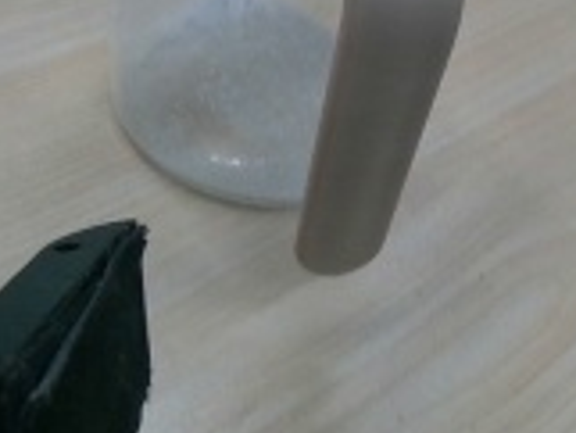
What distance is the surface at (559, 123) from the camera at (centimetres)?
23 centimetres
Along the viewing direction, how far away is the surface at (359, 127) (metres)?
0.12 metres
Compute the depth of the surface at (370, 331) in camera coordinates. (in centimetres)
17 centimetres
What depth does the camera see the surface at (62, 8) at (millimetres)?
223 millimetres
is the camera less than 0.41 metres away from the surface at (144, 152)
yes
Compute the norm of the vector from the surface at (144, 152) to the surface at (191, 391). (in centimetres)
6 centimetres
